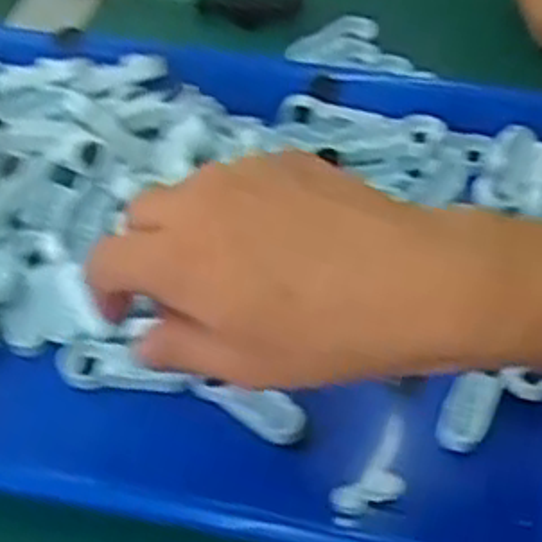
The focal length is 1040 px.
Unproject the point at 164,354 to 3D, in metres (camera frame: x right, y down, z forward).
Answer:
(-0.037, 0.029, 0.355)

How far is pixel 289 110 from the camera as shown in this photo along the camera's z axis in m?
0.495

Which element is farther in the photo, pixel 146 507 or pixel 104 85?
pixel 104 85

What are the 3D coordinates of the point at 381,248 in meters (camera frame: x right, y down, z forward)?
(0.032, -0.006, 0.302)

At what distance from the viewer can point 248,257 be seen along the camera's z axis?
309mm

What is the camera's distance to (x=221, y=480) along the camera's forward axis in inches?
15.87

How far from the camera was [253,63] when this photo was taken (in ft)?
1.636

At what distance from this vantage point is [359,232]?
0.998 feet

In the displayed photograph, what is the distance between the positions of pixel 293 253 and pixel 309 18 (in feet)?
0.926

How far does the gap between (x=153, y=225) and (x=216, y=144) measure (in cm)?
14.0

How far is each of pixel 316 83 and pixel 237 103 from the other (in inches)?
1.53

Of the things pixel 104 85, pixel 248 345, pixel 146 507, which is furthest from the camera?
pixel 104 85

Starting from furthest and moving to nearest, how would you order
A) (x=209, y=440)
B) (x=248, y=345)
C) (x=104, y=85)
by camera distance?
(x=104, y=85)
(x=209, y=440)
(x=248, y=345)

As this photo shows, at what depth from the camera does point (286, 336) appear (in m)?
0.304

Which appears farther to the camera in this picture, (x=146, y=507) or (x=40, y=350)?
(x=40, y=350)

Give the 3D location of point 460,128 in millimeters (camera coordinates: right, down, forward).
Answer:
(88, -67, 491)

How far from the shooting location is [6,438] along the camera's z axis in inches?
16.10

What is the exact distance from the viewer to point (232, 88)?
49.8 centimetres

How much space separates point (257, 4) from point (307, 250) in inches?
11.65

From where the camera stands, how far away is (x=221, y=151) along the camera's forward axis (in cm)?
47.1

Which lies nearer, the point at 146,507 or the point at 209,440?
the point at 146,507

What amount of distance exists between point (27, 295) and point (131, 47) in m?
0.149

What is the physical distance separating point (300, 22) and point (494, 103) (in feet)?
0.402
